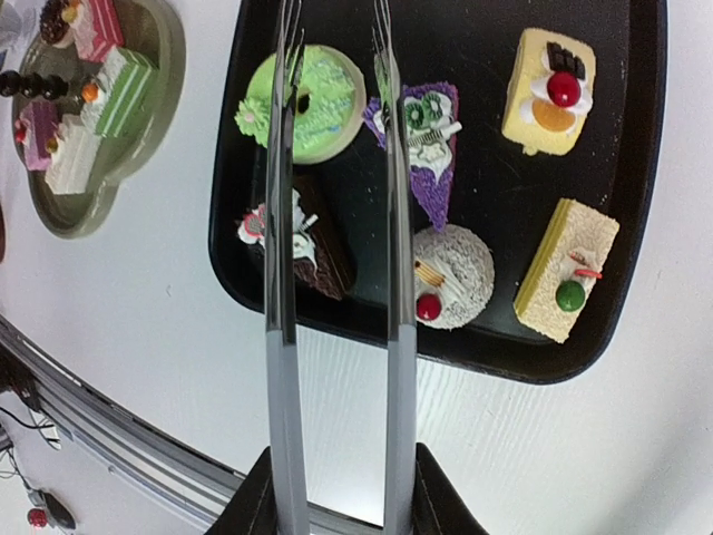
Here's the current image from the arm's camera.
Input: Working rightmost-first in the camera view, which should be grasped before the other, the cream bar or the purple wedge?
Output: The cream bar
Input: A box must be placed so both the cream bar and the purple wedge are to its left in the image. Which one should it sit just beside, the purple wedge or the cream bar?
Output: The cream bar
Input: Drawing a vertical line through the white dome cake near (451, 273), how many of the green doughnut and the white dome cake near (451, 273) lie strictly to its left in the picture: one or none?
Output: One
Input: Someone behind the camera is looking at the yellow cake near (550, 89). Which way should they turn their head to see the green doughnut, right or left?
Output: Left
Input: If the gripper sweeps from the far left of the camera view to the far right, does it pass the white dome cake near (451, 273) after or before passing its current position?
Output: After
